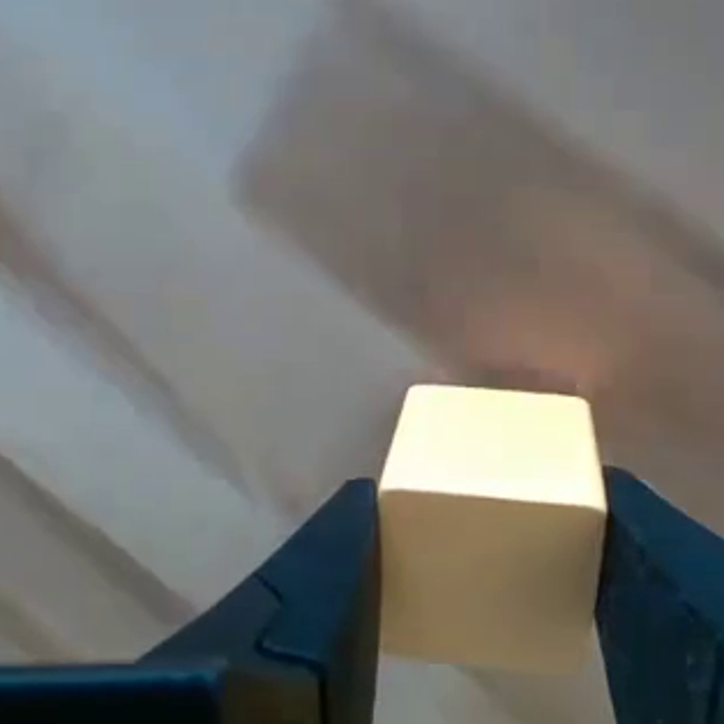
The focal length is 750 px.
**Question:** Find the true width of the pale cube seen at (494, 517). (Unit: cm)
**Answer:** It's about 2.8cm across.

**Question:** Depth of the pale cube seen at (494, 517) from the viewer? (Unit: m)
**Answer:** Around 0.092m.

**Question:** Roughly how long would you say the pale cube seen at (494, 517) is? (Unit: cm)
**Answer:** I'd say 4.0cm.

